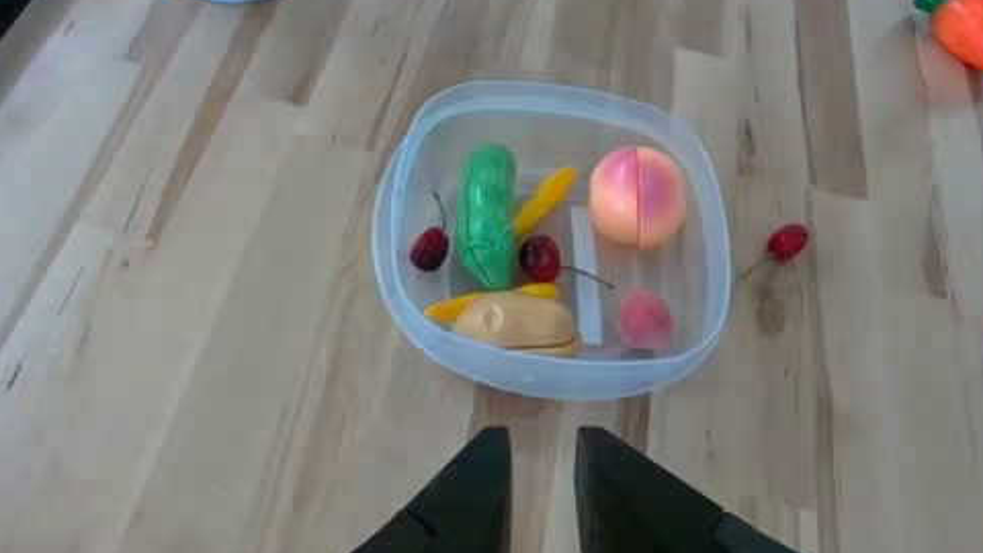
Operator: How wide must the gripper open to fit around the orange ball near (637, 179)? (Unit: inches) Tell me briefly.
Robot: Something like 1.9 in.
Operator: How far into the scene is the carrot near (969, 21), counting from the camera? (Unit: inches) Tell me briefly.
Robot: Roughly 18.8 in.
Operator: How far from the camera would you say the green pepper near (486, 238) is? (Unit: inches) Tell me briefly.
Robot: It's about 12.9 in away.
Operator: Quick one: depth of the orange ball near (637, 179)? (Unit: inches) Tell me briefly.
Robot: Roughly 13.3 in from the viewpoint.
